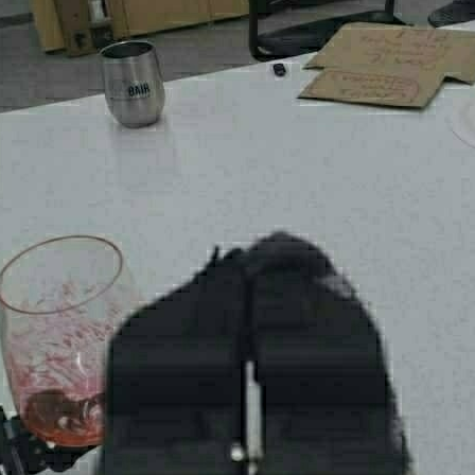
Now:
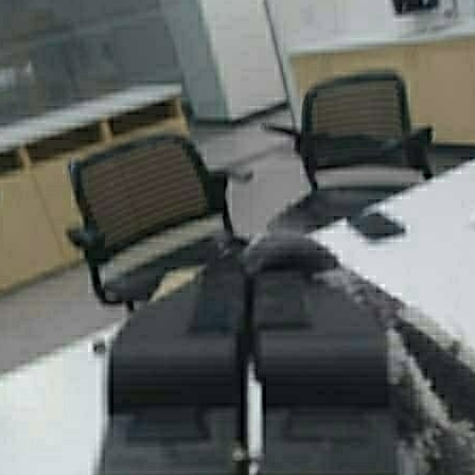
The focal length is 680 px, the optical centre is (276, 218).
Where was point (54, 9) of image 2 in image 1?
out of view
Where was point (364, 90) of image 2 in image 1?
out of view
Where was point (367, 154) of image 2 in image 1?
out of view
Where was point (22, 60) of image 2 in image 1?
out of view
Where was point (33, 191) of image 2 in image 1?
out of view
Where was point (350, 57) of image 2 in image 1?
out of view
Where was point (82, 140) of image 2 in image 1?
out of view
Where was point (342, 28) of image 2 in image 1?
out of view
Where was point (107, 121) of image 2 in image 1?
out of view
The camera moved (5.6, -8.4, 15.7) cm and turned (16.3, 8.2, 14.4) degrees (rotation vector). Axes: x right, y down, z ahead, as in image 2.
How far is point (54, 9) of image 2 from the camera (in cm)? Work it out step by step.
In image 1: out of view, so can't triangulate
Depth by eye ≈ 459.9 cm
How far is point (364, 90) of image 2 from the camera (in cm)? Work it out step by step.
In image 1: out of view, so can't triangulate
Depth by eye ≈ 216.5 cm
